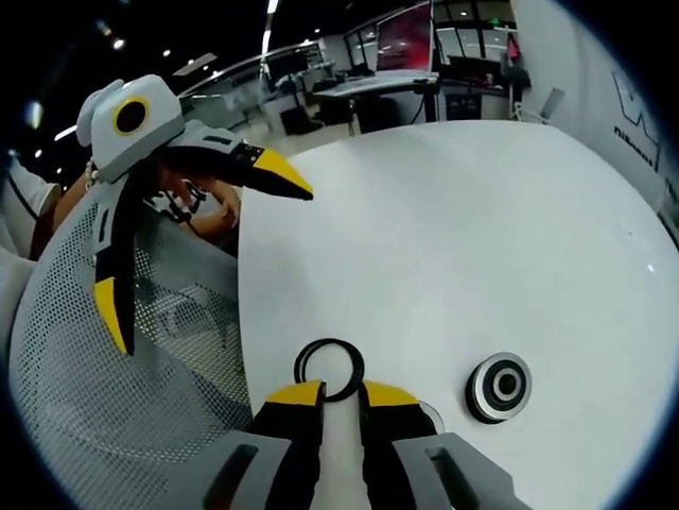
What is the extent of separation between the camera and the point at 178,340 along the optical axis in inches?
5.71

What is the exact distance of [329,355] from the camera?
0.148 meters

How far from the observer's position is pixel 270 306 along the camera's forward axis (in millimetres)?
184

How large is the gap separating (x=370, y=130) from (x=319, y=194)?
2351 millimetres

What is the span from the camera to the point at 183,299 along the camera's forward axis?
16.5 cm

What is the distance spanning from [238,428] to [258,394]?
4.4 cm

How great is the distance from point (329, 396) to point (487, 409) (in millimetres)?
98

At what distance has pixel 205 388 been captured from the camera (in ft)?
0.464

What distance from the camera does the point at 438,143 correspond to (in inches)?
13.21

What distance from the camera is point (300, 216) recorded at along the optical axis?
256 millimetres

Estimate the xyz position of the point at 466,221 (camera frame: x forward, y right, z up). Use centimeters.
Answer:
(20.0, 12.6, 5.0)

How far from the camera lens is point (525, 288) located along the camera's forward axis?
0.141 metres

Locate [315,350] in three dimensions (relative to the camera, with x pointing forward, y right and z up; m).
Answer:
(0.152, -0.019, -0.056)

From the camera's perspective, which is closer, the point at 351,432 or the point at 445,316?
the point at 351,432

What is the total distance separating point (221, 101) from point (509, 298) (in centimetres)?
560.5

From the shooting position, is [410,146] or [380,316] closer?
[380,316]

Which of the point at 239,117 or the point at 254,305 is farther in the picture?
the point at 239,117

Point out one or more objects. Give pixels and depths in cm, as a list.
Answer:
- bare metal wheel [499,388]: 9.1 cm
